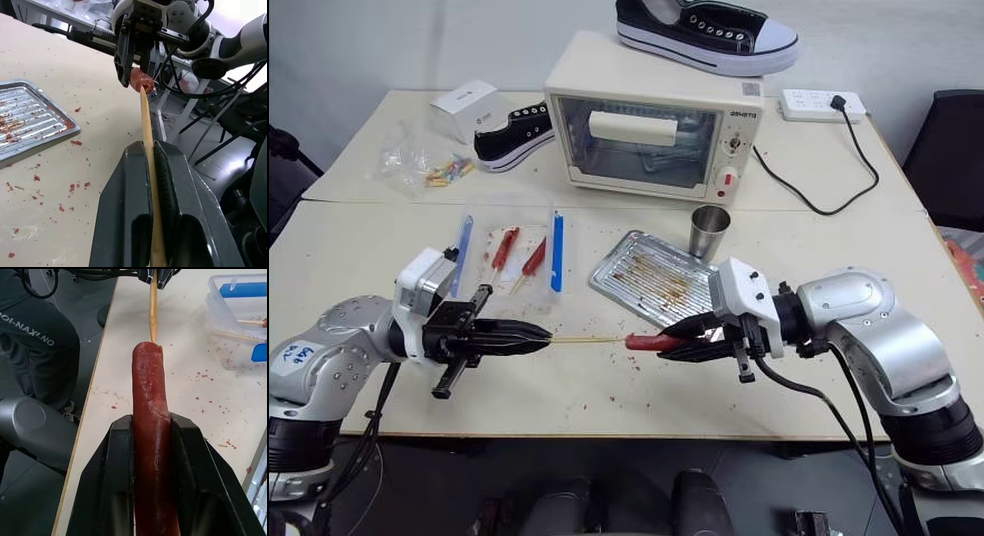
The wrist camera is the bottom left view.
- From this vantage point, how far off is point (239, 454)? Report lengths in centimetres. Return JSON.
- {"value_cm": 21.1}
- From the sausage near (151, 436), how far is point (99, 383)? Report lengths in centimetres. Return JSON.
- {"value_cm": 20.1}
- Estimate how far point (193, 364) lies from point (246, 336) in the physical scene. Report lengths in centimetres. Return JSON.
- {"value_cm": 7.3}
